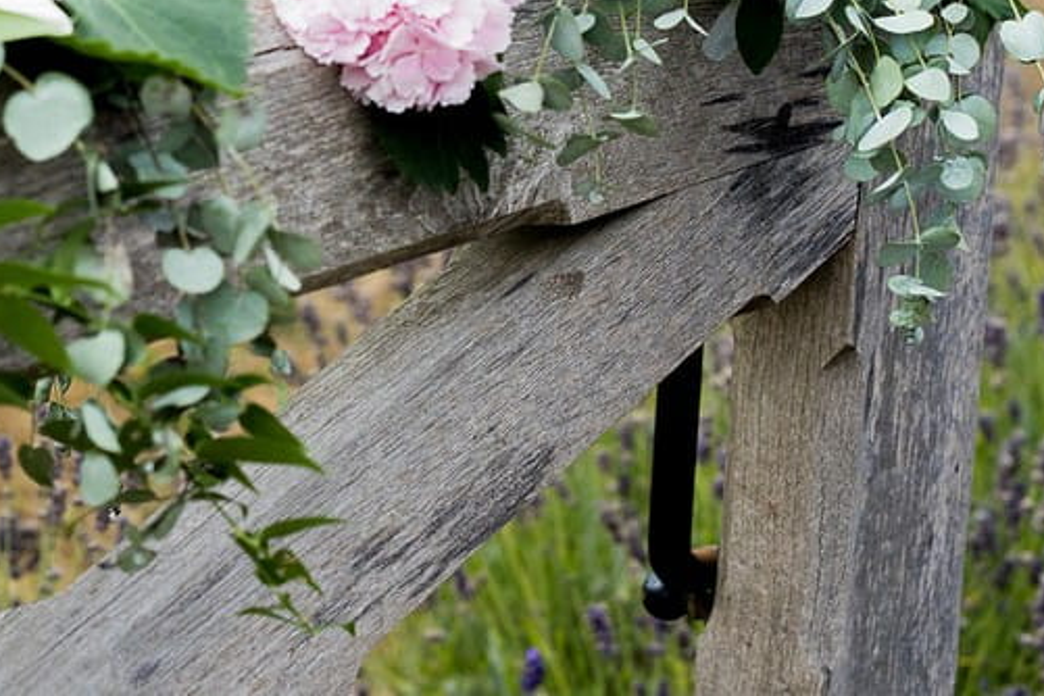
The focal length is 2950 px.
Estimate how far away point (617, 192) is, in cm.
140.2
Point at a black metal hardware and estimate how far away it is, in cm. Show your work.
Location: (678, 501)
Edge pixels: (678, 617), (690, 353)
Span in pixels = √((690 − 678)² + (617 − 353)²) = 264 px
True span ≈ 15.0 cm
Distance from the camera = focal length × true span / span in pixels = 2950 × 15.0 / 264 = 167.6 cm
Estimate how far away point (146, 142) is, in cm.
115.8
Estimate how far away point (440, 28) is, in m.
1.19
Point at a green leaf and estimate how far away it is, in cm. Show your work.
Location: (167, 26)
Edge pixels: (65, 5), (249, 40)
Span in pixels = √((249 − 65)² + (40 − 5)²) = 187 px
True span ≈ 7.2 cm
Distance from the camera = focal length × true span / span in pixels = 2950 × 7.2 / 187 = 113.6 cm
